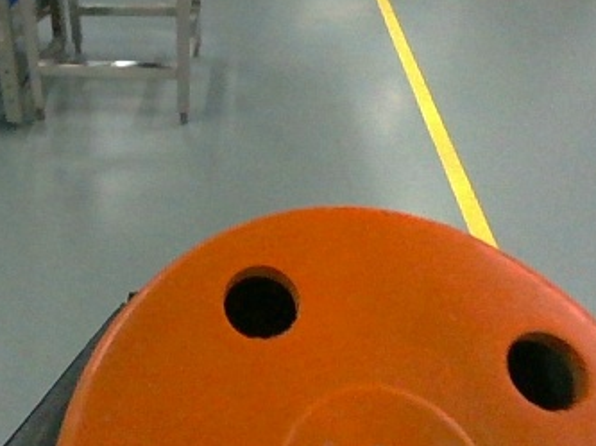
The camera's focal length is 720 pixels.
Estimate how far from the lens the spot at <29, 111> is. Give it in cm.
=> 226.3
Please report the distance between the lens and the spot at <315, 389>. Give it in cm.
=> 7.9
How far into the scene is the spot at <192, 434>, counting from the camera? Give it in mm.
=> 75
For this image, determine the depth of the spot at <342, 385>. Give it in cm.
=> 8.0
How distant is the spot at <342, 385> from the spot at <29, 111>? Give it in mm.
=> 2387
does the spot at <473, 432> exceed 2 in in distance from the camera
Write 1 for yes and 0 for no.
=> 1
